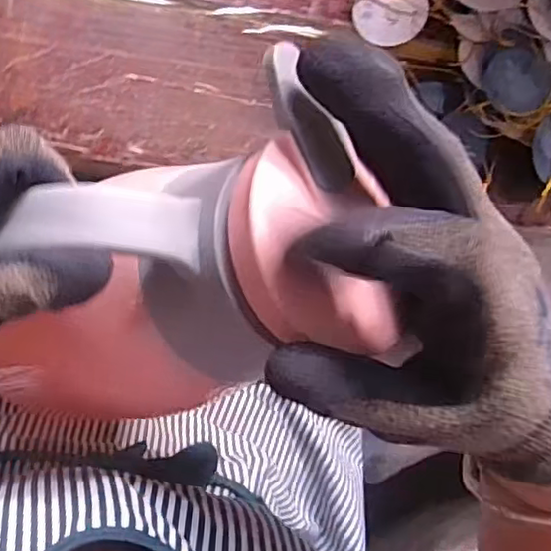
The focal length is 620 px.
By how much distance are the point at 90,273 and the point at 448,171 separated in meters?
0.12

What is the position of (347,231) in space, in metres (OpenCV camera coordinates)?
(0.019, -0.013, 0.188)

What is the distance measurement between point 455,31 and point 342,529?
40.0cm

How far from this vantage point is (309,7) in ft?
1.62

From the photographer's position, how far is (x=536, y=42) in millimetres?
515

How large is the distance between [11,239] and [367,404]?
0.14 metres

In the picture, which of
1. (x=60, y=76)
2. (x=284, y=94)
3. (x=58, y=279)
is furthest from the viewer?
(x=60, y=76)

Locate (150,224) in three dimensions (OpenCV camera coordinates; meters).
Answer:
(-0.047, -0.019, 0.224)

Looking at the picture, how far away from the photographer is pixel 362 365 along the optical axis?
21.7 centimetres

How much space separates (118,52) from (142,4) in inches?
1.63

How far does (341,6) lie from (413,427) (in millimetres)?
377

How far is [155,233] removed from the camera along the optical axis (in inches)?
8.80

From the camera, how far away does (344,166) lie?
0.767 feet

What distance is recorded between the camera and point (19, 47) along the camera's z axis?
42.8 cm

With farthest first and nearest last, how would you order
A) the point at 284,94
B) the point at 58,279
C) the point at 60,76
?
the point at 60,76
the point at 284,94
the point at 58,279

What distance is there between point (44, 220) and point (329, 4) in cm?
36.5

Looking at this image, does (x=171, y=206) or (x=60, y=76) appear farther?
(x=60, y=76)

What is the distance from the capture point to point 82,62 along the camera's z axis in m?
0.44

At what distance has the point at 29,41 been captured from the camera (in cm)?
43.0

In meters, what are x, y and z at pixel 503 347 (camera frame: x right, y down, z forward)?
(0.071, 0.024, 0.218)

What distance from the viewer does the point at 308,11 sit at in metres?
0.49
